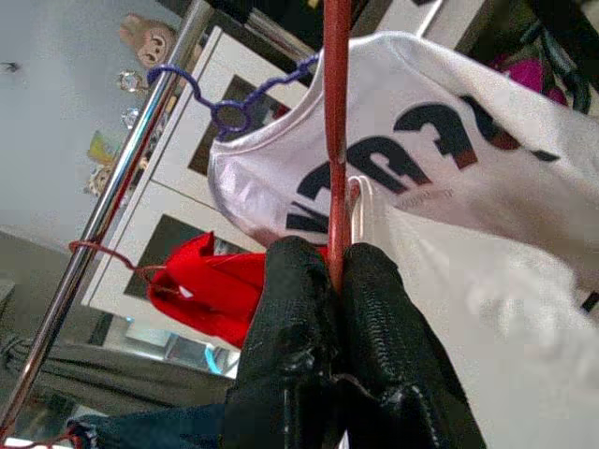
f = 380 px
Between the spot at (441, 124) and the spot at (470, 17), the more distant from the lens is the spot at (470, 17).
The actual distance between the spot at (301, 157) and the spot at (330, 268) is close to 32.6 cm.
The spot at (301, 157) lies at roughly 40.0 cm from the camera.
The spot at (387, 76) has a depth from the camera of 30.7 cm.
